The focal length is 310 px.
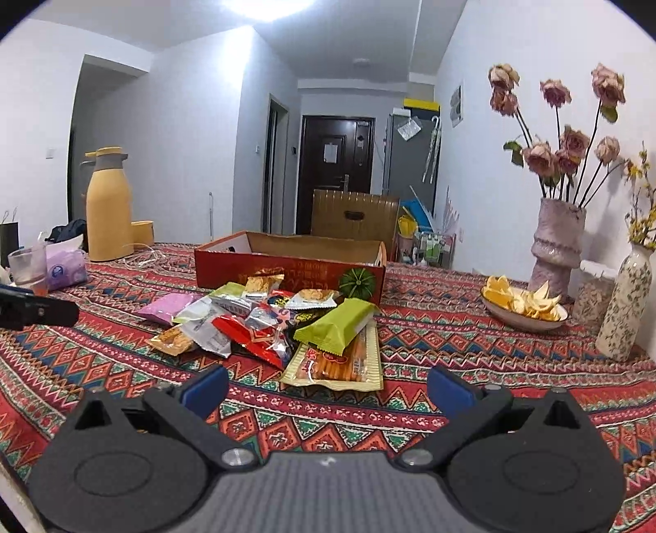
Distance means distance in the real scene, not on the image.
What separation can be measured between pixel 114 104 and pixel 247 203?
2437mm

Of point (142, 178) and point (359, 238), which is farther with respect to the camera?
point (142, 178)

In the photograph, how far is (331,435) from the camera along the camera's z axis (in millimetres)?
226

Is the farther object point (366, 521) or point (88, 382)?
point (88, 382)

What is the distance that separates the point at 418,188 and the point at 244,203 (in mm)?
1865

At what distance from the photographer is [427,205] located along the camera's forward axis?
298.8cm

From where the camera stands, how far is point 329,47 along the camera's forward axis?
9.138 feet

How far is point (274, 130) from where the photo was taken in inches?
144.89

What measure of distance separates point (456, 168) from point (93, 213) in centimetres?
231.4

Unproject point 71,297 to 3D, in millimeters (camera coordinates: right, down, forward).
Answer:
(-484, 2, 417)

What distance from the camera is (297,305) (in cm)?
37.5

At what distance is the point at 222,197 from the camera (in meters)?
2.82

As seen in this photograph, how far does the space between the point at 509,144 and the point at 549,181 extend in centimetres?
12.4

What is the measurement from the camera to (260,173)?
341.2 centimetres

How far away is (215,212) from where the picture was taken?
288.2cm

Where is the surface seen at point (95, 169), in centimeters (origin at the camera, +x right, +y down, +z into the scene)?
(-63.7, -34.3, 59.1)

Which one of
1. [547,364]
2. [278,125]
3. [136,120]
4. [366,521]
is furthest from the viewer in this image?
[278,125]

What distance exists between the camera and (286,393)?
0.27m

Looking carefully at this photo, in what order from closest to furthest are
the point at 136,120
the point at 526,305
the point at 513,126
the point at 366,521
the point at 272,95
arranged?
the point at 366,521 < the point at 526,305 < the point at 513,126 < the point at 136,120 < the point at 272,95

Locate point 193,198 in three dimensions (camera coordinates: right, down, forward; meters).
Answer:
(-1.438, -1.027, 2.859)

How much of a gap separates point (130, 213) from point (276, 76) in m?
3.55

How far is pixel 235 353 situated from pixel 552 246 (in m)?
0.67
